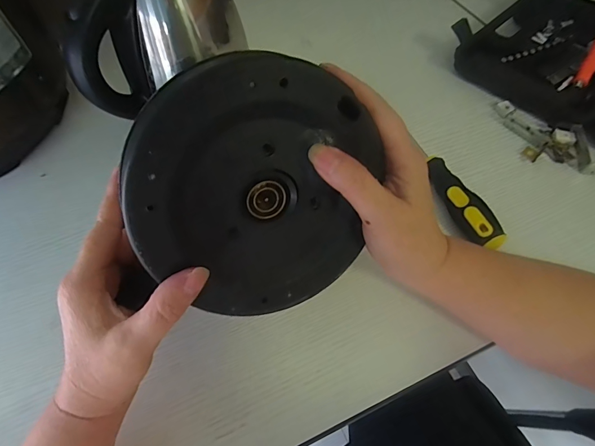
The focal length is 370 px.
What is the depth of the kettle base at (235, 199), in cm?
20.8
